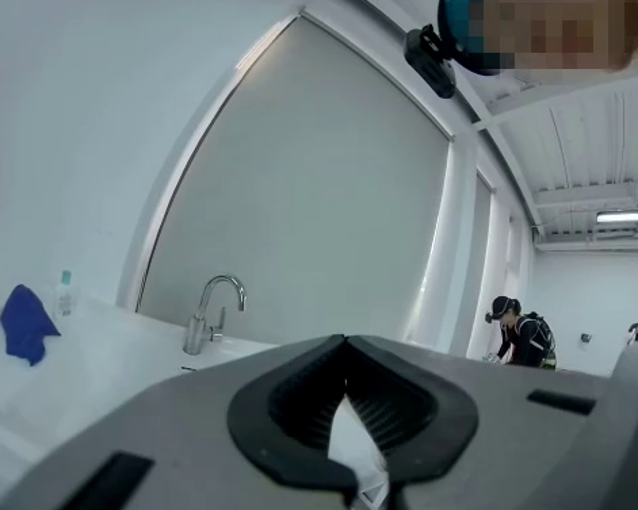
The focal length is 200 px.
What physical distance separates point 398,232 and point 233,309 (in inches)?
40.57

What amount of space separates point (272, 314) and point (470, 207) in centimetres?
166.2

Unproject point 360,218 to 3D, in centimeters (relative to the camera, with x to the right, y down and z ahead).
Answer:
(23.0, -20.2, 109.4)

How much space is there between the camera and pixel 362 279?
1.123 metres

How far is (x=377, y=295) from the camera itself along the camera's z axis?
1.182 metres

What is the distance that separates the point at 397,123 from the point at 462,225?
0.910 metres

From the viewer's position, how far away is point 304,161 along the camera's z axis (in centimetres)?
92.7

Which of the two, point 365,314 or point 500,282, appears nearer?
point 365,314

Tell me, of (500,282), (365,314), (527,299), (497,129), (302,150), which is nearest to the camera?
(302,150)

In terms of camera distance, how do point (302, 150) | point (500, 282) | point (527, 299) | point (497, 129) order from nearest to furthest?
point (302, 150) → point (497, 129) → point (500, 282) → point (527, 299)

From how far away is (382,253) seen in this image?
1185 millimetres

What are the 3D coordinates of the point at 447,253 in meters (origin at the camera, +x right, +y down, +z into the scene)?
(0.951, 0.003, 1.339)

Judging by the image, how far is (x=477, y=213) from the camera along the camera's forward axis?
70.35 inches

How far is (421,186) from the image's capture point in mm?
1337

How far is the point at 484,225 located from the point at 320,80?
222.2 centimetres

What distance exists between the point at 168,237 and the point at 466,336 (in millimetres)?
2535

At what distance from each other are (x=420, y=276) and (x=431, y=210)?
523 millimetres

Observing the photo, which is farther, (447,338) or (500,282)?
(500,282)

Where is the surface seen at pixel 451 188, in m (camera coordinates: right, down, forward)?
(1.107, -0.550, 1.439)

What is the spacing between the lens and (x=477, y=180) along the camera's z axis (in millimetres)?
1803

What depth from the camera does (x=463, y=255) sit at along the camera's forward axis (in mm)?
1327

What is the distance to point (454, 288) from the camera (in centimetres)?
127.6

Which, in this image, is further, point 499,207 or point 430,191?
point 499,207
